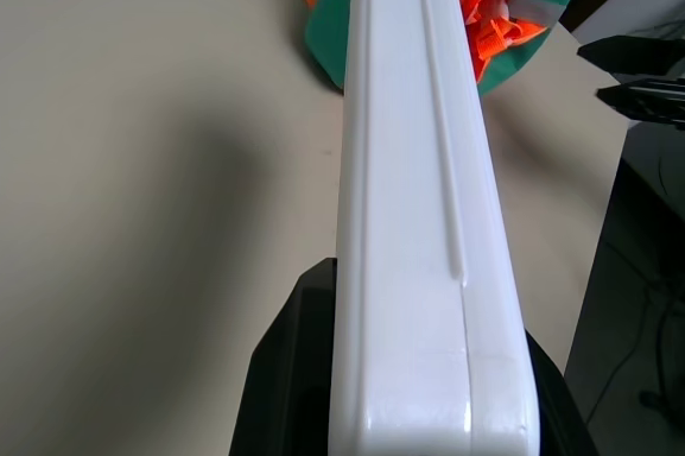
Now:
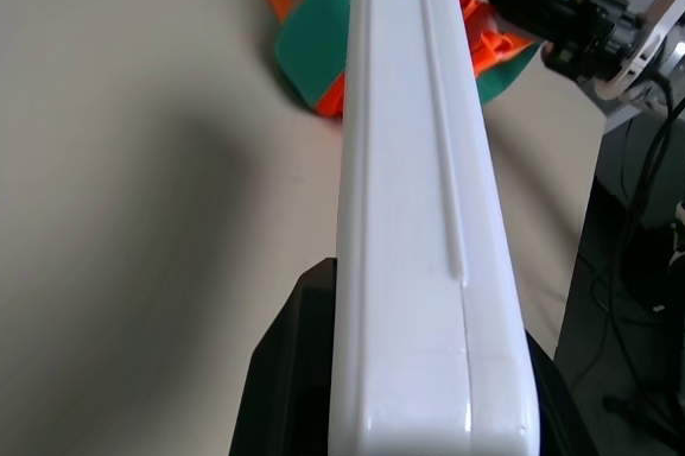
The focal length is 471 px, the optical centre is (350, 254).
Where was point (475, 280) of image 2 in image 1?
moved
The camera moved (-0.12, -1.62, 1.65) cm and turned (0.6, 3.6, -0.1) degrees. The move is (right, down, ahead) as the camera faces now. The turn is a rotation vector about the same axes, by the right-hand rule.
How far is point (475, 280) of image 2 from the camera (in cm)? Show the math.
Same point in image 1: it moved, so can't triangulate
Estimated depth: about 8.4 cm
